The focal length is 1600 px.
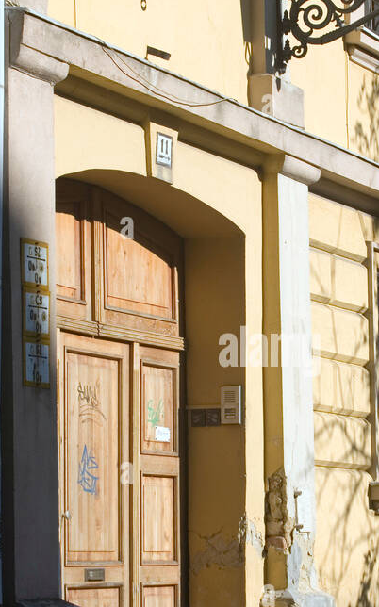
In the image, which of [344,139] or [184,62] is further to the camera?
[344,139]

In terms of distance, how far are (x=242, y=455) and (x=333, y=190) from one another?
231cm

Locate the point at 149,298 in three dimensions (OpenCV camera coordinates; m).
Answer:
(-0.24, -0.03, 9.66)

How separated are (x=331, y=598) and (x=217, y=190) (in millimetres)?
2675

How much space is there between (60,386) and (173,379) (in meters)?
1.29

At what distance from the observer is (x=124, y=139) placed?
29.2ft

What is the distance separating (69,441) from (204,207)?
1777 mm

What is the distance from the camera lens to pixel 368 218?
11661 mm

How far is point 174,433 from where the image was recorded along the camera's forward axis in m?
9.81

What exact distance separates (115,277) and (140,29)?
4.64 feet

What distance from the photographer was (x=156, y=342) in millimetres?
9626

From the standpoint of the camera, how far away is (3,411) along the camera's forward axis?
7537mm

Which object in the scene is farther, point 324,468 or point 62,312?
point 324,468

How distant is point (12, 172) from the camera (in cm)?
776

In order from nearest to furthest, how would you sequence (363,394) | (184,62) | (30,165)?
(30,165)
(184,62)
(363,394)

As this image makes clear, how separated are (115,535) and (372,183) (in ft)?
11.7

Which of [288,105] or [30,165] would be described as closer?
[30,165]

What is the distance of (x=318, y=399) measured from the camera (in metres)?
10.5

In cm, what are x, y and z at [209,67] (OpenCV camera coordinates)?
(12, -141, 972)

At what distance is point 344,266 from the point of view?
11.2 meters

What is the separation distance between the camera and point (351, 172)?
1104 centimetres

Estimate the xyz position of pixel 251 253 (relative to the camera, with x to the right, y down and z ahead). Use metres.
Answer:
(0.38, -0.31, 9.98)

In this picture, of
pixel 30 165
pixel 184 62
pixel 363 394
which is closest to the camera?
pixel 30 165
